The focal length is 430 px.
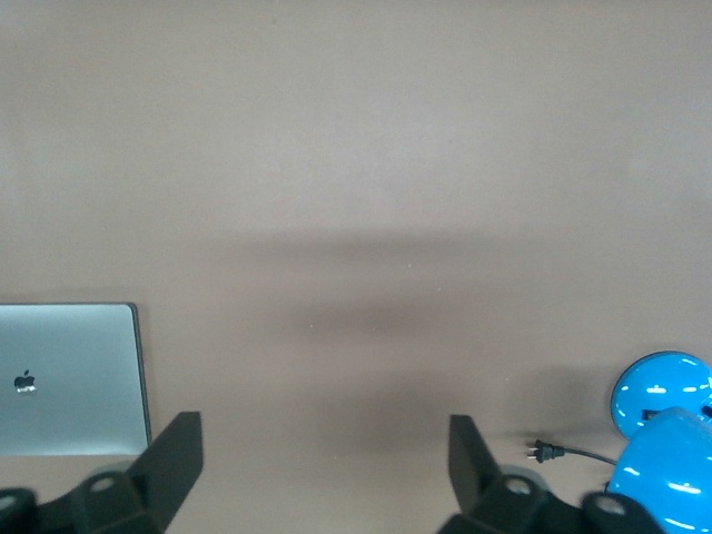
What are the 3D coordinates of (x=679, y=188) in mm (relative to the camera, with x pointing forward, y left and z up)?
(526, -395, 99)

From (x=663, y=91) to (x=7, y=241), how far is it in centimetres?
82.8

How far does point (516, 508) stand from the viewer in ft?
0.317

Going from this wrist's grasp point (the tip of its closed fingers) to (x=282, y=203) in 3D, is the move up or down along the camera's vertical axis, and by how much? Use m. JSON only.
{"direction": "up", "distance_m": 0.141}

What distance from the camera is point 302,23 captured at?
49.5cm

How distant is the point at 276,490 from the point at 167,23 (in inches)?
24.26

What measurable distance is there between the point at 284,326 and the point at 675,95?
21.77 inches

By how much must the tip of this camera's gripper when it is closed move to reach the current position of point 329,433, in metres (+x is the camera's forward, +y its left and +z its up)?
(0.423, 0.029, -0.165)

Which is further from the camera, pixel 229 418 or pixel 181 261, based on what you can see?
pixel 229 418

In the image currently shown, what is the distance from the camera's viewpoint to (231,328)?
56.1 centimetres

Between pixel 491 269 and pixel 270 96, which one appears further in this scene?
pixel 491 269

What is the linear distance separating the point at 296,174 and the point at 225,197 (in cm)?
9.3

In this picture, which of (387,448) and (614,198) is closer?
(614,198)

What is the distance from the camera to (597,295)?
1.805ft

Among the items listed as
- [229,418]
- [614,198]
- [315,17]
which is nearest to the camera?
[315,17]

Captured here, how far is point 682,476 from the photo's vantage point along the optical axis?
0.339 meters

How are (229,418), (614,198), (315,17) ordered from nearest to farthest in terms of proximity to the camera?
(315,17), (614,198), (229,418)

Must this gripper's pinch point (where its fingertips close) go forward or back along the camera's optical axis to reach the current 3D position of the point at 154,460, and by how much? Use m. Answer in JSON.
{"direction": "back", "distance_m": 0.047}

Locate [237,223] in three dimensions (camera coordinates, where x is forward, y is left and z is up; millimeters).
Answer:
(537, 151, 57)

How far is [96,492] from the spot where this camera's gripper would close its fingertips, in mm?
81

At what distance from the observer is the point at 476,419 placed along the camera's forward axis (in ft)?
1.911

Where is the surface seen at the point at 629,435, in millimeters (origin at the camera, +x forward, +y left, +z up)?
(574, -364, -225)

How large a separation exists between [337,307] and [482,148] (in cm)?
26.6

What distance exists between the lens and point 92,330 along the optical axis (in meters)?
0.554

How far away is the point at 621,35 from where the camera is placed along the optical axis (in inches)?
19.48

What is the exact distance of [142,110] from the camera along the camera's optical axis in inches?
20.21

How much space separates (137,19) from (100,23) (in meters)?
0.044
